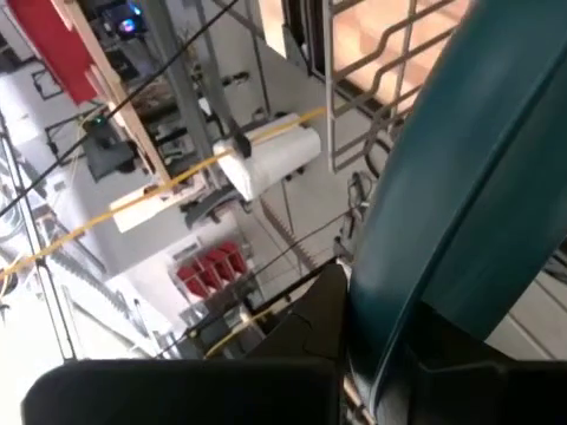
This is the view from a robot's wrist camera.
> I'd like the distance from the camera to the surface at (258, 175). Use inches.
Approx. 102.1 inches.
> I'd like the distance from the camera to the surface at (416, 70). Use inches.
Approx. 16.0 inches.
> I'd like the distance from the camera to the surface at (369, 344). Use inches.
Approx. 3.0 inches.
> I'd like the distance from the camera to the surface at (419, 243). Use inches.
Approx. 2.6 inches.
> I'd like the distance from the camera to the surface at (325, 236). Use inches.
Approx. 141.9 inches.
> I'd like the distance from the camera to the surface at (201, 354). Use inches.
Approx. 100.4 inches.
